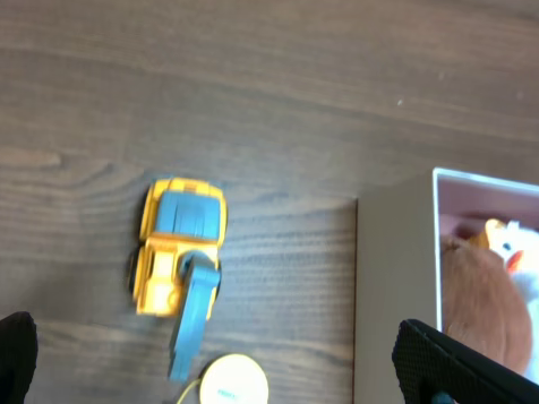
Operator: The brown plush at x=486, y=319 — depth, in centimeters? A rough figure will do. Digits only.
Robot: 23
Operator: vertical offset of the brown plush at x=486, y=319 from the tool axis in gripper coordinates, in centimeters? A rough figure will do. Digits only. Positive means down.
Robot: 9
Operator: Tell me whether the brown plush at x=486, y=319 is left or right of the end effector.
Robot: right
